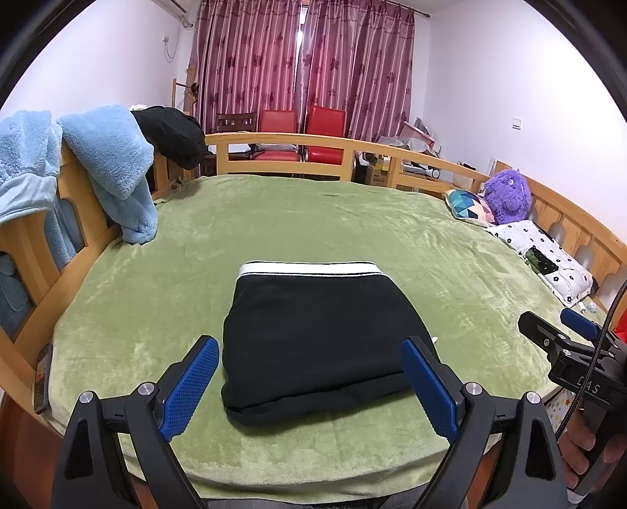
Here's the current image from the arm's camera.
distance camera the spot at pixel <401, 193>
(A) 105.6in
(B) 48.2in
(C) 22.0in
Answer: B
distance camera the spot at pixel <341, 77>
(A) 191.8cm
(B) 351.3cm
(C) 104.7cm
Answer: A
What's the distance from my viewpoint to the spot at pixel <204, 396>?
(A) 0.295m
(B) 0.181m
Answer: A
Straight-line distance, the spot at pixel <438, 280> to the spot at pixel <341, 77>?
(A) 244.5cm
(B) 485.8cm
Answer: A
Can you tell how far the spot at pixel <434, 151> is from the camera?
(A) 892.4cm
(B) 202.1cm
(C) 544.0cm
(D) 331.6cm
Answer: B
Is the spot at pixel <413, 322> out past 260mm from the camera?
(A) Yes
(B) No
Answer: A
